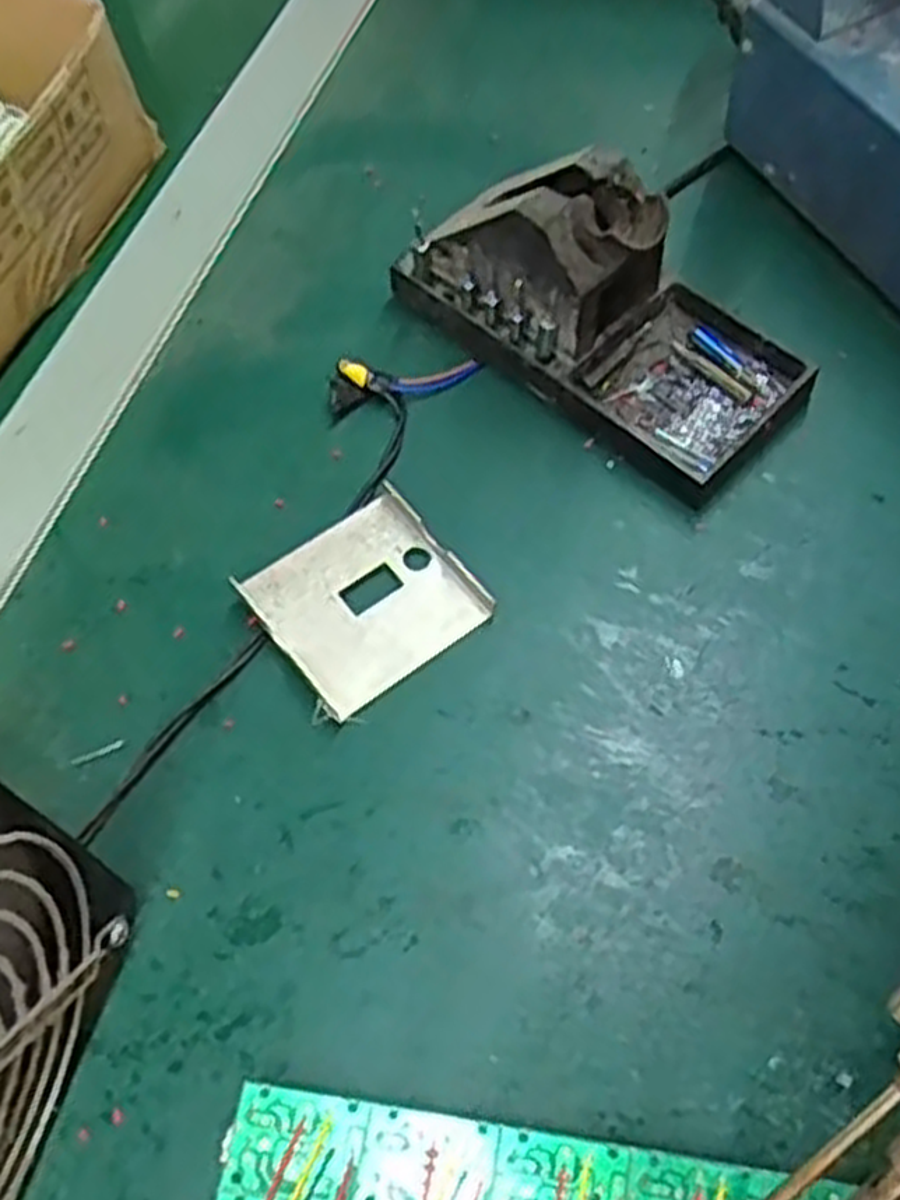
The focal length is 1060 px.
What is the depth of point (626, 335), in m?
0.37
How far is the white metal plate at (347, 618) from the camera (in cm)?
37.5
